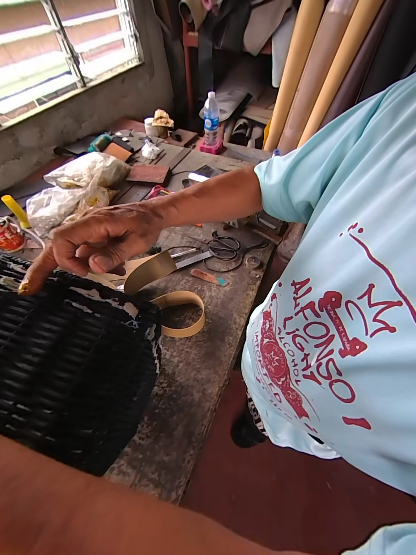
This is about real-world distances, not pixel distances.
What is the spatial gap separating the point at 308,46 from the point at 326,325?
1.867 metres

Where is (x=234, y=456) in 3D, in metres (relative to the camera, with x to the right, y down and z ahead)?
(0.136, 0.901, 1.055)

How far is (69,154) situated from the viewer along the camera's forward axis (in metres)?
1.104

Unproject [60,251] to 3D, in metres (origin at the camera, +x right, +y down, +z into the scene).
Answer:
(-0.131, -0.023, 0.186)

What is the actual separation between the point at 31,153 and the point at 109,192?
1.791 ft

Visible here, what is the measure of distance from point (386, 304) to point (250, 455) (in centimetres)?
124.8

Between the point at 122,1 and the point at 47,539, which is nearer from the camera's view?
the point at 47,539

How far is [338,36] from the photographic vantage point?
1.232 meters

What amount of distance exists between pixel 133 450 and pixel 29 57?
175.9cm

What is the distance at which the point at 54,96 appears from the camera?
1.122 metres

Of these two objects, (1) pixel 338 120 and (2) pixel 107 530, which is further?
(1) pixel 338 120

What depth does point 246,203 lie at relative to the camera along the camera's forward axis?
0.360 metres

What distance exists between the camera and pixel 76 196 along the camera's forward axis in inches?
33.65

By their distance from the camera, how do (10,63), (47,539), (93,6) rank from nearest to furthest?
(47,539), (10,63), (93,6)

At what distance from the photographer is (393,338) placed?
0.178 m

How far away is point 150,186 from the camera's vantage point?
3.322ft

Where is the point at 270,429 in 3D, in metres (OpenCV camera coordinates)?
(0.139, 0.337, 0.463)

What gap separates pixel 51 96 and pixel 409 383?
5.655ft

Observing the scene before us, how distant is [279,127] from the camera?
1572 millimetres

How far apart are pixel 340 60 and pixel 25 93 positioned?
1.769 meters

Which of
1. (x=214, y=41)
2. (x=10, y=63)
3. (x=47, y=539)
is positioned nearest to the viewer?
(x=47, y=539)

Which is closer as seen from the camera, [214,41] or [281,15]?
[281,15]

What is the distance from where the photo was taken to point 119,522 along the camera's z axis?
11.2 cm
